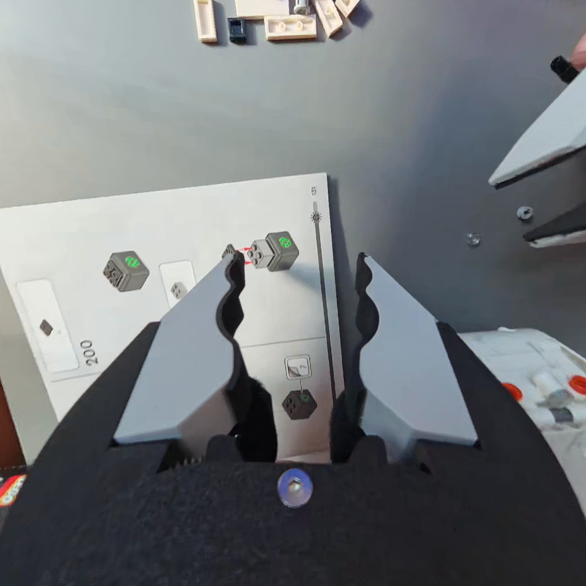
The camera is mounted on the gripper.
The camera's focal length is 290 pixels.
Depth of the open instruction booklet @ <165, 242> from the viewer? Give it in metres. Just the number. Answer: 0.160
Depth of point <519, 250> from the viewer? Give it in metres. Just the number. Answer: 0.182
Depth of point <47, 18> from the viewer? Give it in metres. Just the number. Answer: 0.127
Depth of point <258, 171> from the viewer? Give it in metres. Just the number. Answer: 0.154
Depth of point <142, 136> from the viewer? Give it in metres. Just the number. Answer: 0.144
